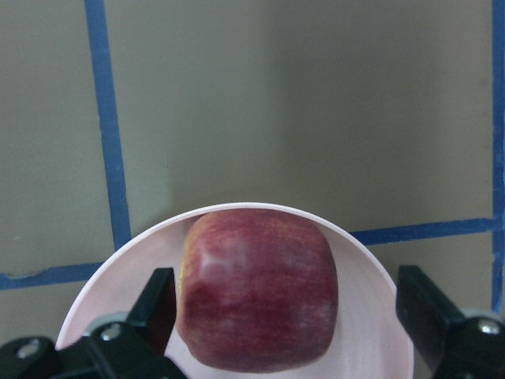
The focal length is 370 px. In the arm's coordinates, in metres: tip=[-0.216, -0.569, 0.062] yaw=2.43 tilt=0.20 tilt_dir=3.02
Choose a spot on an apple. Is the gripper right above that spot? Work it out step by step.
Apple: at (258, 287)
Spot straight below the gripper: (285, 277)
Gap right in the image ≈ -0.013 m
Gap up in the image ≈ -0.002 m
Image right, in the arm's axes = (cos(yaw), sin(yaw)) = (cos(2.43), sin(2.43)) = (-0.757, 0.653)
Image up, in the arm's axes = (-sin(yaw), cos(yaw)) = (-0.653, -0.757)
Move = gap right × image right + gap up × image up = -0.013 × (-0.757, 0.653) + (-0.002) × (-0.653, -0.757) = (0.011, -0.007) m
Target = tip + move = (-0.216, -0.569) + (0.011, -0.007) = (-0.205, -0.576) m
Length of the move = √(0.011² + (-0.007)²) = 0.013 m
Lined up (within 0.02 m)? 0.013 < 0.02, so yes
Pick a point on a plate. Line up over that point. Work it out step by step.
Plate: at (371, 347)
Spot straight below the gripper: (285, 277)
Gap right in the image ≈ 0.066 m
Gap up in the image ≈ -0.067 m
Image right, in the arm's axes = (cos(yaw), sin(yaw)) = (cos(2.43), sin(2.43)) = (-0.757, 0.653)
Image up, in the arm's axes = (-sin(yaw), cos(yaw)) = (-0.653, -0.757)
Move = gap right × image right + gap up × image up = 0.066 × (-0.757, 0.653) + (-0.067) × (-0.653, -0.757) = (-0.006, 0.094) m
Target = tip + move = (-0.216, -0.569) + (-0.006, 0.094) = (-0.222, -0.475) m
Length of the move = √((-0.006)² + 0.094²) = 0.094 m
Lined up already (within 0.02 m)? 0.094 ≥ 0.02, so no
